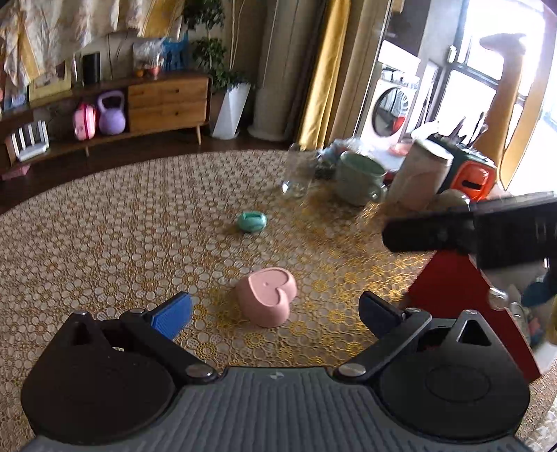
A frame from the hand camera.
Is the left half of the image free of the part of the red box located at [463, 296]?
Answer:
Yes.
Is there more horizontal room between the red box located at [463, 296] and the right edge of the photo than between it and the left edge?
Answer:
No.
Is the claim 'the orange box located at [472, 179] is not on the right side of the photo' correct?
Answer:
No.
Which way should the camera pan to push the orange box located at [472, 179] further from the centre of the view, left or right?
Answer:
Left.
